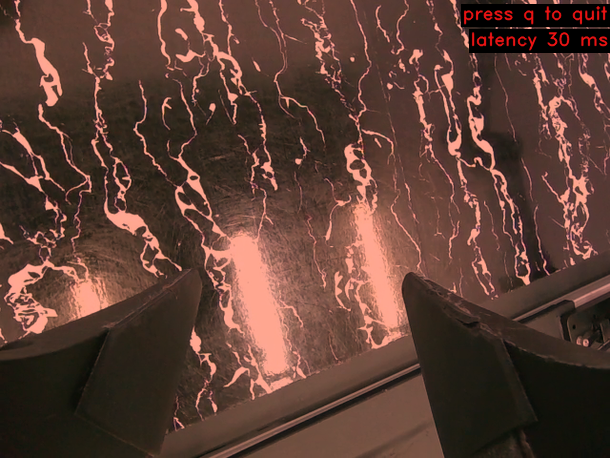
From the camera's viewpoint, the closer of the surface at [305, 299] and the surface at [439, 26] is the surface at [305, 299].
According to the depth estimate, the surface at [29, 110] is 278 mm from the camera.
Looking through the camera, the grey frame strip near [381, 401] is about 363 mm away.
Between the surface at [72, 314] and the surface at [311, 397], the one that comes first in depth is the surface at [72, 314].
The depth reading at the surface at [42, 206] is 277 mm.
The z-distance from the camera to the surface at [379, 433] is 359 mm.
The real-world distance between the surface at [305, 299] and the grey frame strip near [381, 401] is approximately 129 mm.
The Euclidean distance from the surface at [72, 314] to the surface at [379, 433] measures 293 mm.
